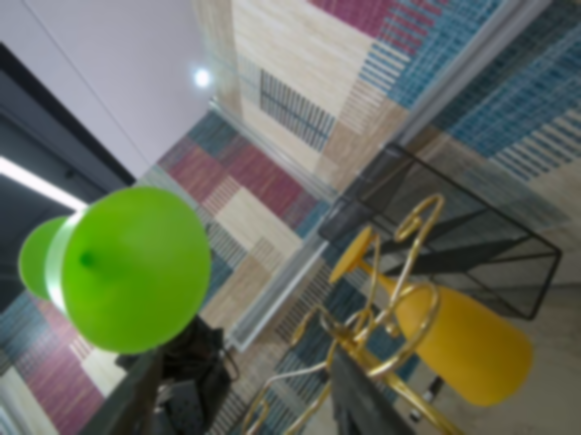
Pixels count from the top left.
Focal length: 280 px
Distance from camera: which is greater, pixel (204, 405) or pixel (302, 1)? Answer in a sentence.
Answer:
Of pixel (204, 405) and pixel (302, 1), the more remote from the camera is pixel (302, 1).
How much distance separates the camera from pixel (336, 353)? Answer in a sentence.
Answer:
Pixel (336, 353) has a depth from the camera of 9.4 centimetres.
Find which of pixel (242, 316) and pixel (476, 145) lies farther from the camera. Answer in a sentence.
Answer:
Looking at pixel (242, 316) and pixel (476, 145), the one further back is pixel (242, 316).
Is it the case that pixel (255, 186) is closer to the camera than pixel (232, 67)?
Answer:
No.
